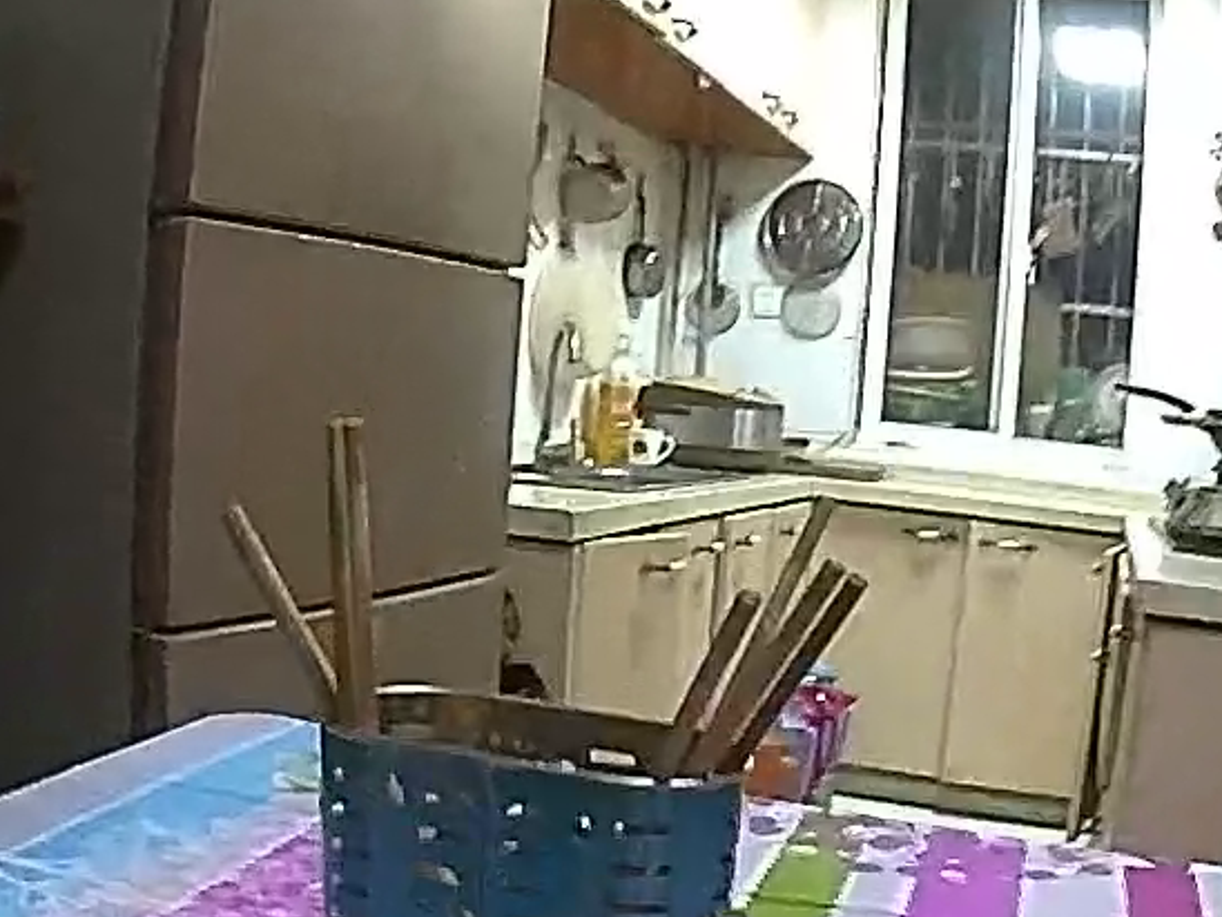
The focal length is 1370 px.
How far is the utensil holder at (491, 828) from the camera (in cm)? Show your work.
Actual span ~ 13.9 cm
Opposite edges: (326, 899), (728, 899)
Apparent span = 728 - 326 = 402 px
Depth = focal length * actual span / apparent span = 1370 * 13.9 / 402 = 47.4 cm
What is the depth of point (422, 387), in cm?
136.5
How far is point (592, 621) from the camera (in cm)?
208.2
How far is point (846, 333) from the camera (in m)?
3.668
